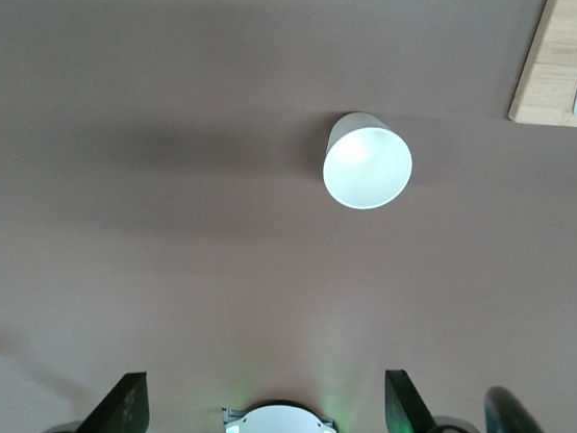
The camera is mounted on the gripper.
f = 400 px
Question: Which has the larger distance to the camera, pixel (321, 428) or pixel (376, 198)? Reply in plain English.
Answer: Pixel (321, 428) is farther.

Question: Which is farther away in this picture, pixel (103, 66) or pixel (297, 242)? Reply in plain English.
Answer: Pixel (297, 242).

Question: How far is pixel (426, 300) from where the picture was taken? I need it in meters. Round it. Reply in plain English.
Answer: Roughly 0.53 m.

Question: Give me the range from the camera to pixel (396, 119). I need it in meters. Round it. Reply in plain English.
Answer: The depth is 0.41 m.

Question: How far off is pixel (50, 97) from whoever took this picture? I need it in meters. Round it. Reply in plain English.
Answer: Approximately 0.41 m.

